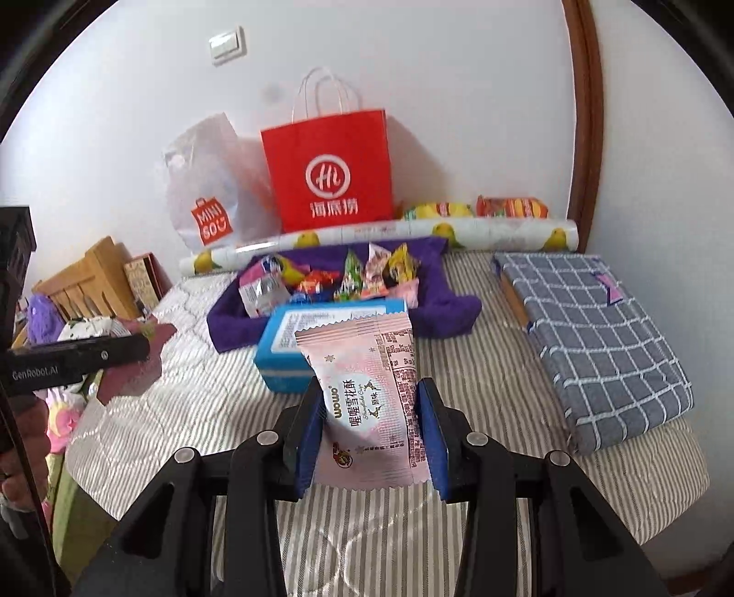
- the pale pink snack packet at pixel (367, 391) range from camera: 4.2 inches
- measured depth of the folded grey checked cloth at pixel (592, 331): 11.0 inches
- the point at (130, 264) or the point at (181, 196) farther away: the point at (130, 264)
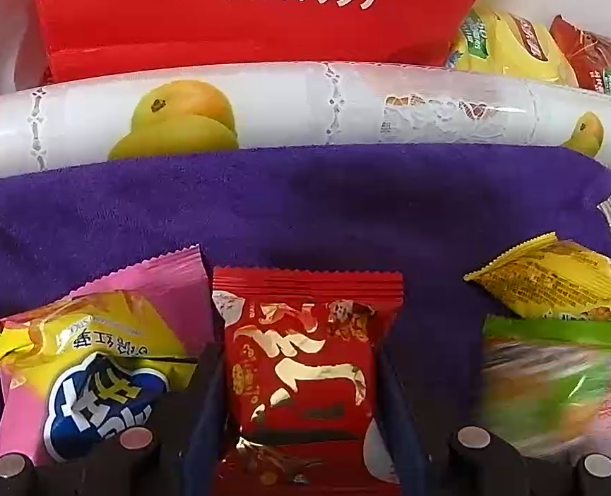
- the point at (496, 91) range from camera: 8.1 inches
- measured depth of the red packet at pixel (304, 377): 3.9 inches
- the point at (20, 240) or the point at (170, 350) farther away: the point at (20, 240)
